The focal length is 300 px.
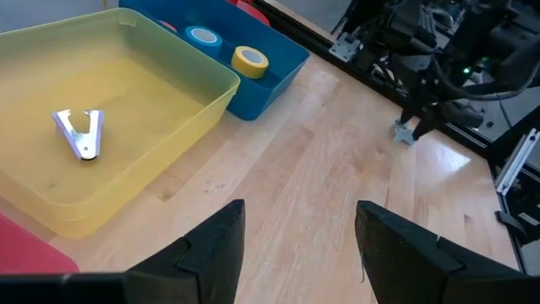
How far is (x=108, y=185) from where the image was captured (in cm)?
21.6

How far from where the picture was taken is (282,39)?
0.52 metres

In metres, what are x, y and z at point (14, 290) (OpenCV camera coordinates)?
(-0.031, 0.017, 0.036)

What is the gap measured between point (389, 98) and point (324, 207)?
0.41 m

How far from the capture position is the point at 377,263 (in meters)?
0.09

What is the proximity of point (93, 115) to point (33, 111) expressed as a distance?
6.3cm

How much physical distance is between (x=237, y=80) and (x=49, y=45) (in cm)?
20.7

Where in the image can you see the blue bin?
(269, 81)

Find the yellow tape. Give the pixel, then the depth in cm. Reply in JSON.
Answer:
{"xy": [248, 60], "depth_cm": 49.9}

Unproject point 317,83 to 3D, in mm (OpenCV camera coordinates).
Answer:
(96, -138, 600)

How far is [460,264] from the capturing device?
60 mm

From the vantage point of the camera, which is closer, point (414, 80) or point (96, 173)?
point (96, 173)

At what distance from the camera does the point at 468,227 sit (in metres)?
0.47

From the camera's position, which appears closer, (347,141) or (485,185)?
(347,141)

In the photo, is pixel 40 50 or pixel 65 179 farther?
pixel 40 50

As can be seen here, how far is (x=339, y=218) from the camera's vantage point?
1.230 ft

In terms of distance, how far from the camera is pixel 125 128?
33.9cm

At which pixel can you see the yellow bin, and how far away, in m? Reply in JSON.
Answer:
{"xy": [223, 81], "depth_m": 0.389}

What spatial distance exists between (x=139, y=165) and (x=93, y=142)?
85 mm

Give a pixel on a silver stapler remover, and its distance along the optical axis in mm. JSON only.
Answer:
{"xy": [86, 145], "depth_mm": 289}

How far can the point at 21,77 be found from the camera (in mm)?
308
